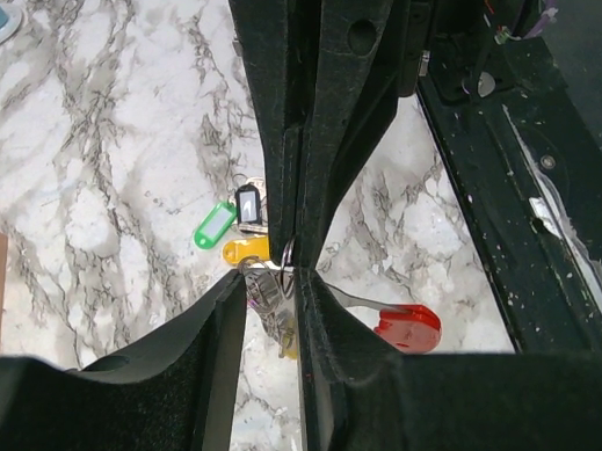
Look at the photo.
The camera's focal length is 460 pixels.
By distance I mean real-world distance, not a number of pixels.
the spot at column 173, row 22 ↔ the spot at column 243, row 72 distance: 119 mm
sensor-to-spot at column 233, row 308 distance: 120 mm
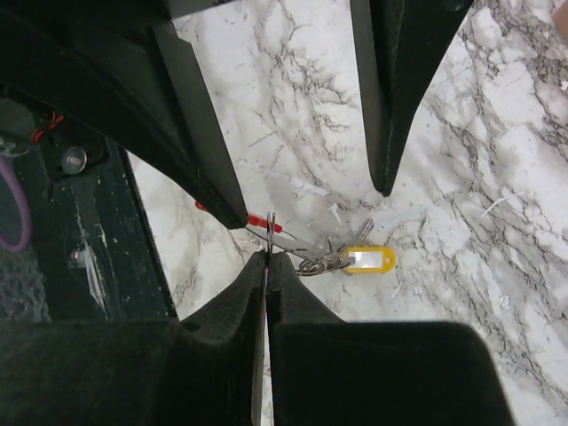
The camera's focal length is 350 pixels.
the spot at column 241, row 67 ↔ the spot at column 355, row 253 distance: 217 mm
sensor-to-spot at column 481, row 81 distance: 308 mm
